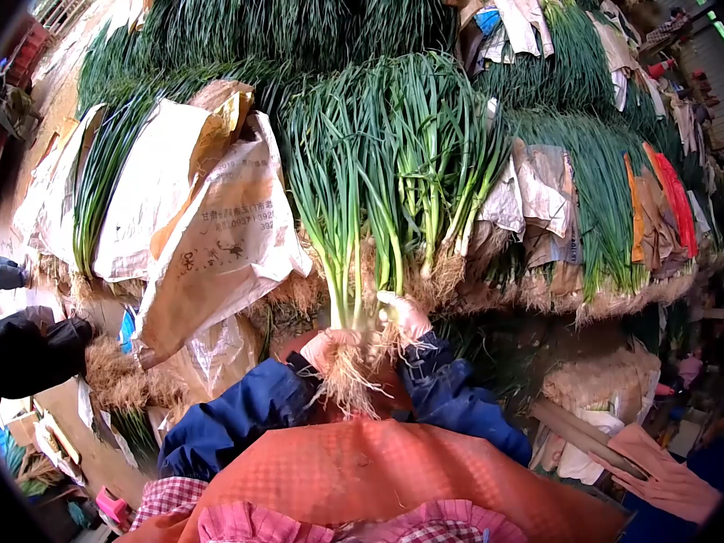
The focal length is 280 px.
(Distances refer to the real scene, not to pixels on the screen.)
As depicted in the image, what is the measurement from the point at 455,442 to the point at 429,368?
0.151 meters

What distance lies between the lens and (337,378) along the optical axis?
35.8 cm

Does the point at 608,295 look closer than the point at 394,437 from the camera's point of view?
No

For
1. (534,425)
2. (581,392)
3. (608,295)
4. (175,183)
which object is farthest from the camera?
(534,425)

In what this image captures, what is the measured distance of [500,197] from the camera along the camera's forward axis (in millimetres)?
598

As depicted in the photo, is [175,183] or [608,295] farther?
[608,295]

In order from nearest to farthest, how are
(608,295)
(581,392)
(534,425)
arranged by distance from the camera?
1. (608,295)
2. (581,392)
3. (534,425)

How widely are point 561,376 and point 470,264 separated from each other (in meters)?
1.267

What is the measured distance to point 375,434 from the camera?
24.1 centimetres

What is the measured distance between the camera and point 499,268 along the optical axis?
0.818 meters

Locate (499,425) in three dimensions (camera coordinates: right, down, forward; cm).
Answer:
(16.2, 18.9, 26.8)

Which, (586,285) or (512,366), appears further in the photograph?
(512,366)

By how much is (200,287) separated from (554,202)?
3.187 feet

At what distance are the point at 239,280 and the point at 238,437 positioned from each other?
414mm

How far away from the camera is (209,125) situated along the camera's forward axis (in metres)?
0.550

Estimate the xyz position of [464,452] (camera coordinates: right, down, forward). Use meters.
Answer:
(0.099, 0.183, 0.221)

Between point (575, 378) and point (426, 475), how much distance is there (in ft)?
5.301

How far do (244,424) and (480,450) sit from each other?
262 millimetres

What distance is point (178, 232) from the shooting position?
0.475 meters

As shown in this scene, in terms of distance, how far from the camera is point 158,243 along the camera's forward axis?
1.576ft

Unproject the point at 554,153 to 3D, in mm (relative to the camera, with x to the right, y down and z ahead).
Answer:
(747, -451, 820)

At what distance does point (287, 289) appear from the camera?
683 mm

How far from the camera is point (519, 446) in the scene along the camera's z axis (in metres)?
0.245
